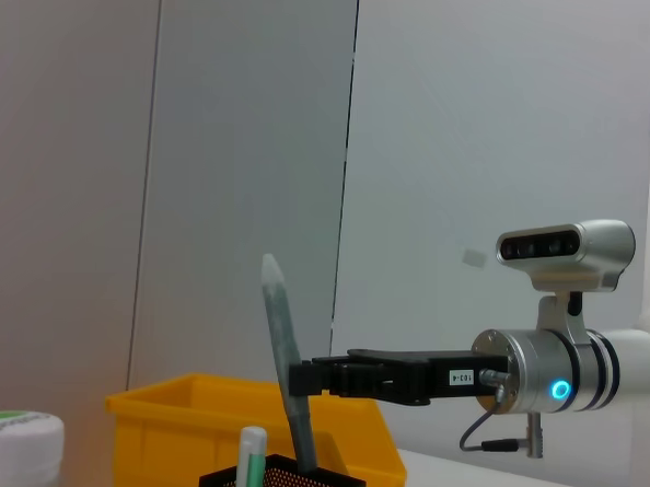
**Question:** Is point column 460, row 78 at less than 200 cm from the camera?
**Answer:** Yes

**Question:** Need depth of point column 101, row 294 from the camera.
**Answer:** Approximately 57.8 cm

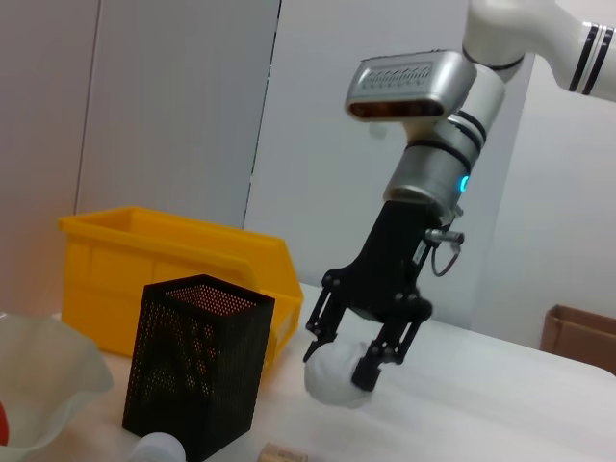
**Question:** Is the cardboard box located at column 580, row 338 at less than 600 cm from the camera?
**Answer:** Yes

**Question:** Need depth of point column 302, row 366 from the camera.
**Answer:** Approximately 62.5 cm

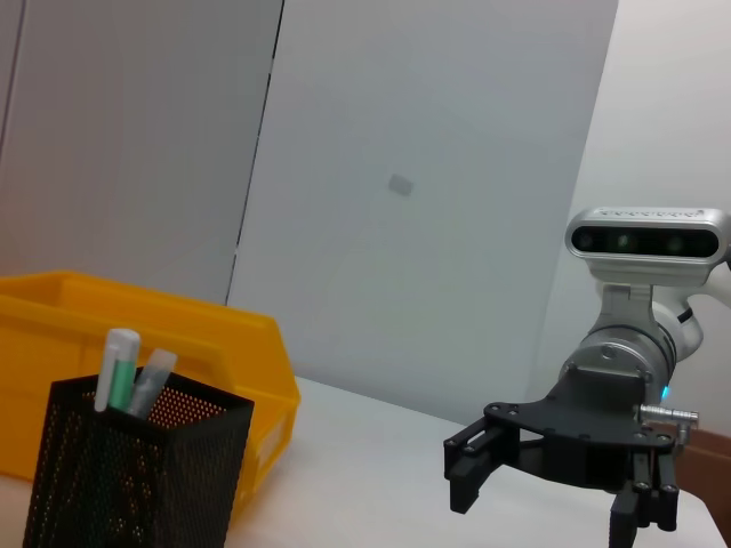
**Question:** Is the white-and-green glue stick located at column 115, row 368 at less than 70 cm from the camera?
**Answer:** Yes

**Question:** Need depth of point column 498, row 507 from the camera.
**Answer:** Approximately 59.4 cm

